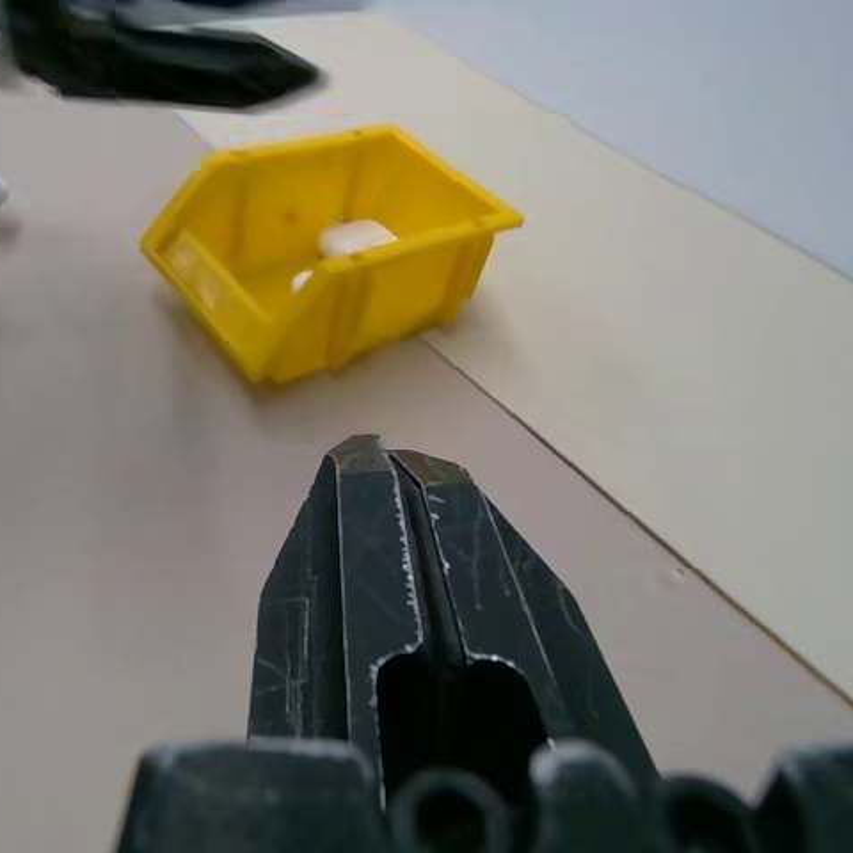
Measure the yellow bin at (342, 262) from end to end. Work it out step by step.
True size ≈ 14.7 cm
Edges: (211, 157), (424, 328)
Size in pixels = √((424 - 211)² + (328 - 157)²) = 273 px
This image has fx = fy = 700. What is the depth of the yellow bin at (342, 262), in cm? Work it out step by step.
Depth = focal length × true size / size in pixels = 700 × 14.7 / 273 = 37.7 cm
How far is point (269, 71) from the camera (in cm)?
26.7
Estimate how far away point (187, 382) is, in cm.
33.9
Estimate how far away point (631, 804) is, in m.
0.049
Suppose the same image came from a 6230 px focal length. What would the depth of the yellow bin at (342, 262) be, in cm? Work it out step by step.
Depth = focal length × true size / size in pixels = 6230 × 14.7 / 273 = 335.5 cm
